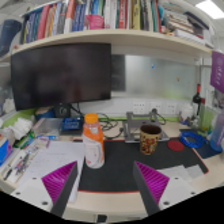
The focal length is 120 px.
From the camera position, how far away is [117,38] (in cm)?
46.1

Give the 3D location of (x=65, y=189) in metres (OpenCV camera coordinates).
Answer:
(-0.041, 0.070, 0.085)

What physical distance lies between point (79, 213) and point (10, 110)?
0.995 metres

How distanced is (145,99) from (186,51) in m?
0.407

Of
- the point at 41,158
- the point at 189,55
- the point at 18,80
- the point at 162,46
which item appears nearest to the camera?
the point at 41,158

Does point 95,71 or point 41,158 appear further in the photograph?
point 95,71

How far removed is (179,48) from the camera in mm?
482

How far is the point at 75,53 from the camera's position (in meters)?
0.520

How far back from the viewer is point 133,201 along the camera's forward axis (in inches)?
10.05

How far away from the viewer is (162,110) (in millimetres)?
728

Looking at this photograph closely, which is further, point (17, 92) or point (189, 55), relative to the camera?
point (189, 55)

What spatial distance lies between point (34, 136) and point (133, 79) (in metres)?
0.655

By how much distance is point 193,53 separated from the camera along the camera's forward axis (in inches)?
20.38

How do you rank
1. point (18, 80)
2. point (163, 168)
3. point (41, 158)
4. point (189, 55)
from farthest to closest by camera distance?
point (189, 55)
point (18, 80)
point (41, 158)
point (163, 168)

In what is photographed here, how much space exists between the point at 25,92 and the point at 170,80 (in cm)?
86.6

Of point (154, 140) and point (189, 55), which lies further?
point (189, 55)

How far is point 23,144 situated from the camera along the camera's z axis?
0.442 metres

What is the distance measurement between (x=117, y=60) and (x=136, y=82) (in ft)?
0.571

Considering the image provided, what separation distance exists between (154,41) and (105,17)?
24.6cm

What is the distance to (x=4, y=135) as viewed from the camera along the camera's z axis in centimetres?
35.4

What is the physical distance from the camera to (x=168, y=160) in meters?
0.403

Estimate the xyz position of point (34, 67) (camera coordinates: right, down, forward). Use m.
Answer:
(-0.381, -0.230, 0.468)

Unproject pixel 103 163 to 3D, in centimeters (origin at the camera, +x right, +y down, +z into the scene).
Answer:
(-2.8, 18.8, 40.4)
